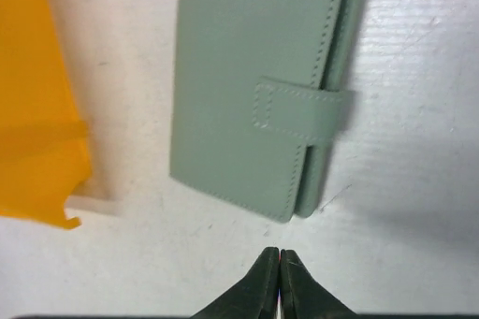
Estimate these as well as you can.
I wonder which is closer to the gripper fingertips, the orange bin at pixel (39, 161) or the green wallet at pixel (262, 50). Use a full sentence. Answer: Measured against the orange bin at pixel (39, 161) and the green wallet at pixel (262, 50), the gripper tips sit closer to the green wallet.
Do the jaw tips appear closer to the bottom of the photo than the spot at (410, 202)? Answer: Yes.
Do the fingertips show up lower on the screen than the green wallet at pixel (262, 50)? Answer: Yes.
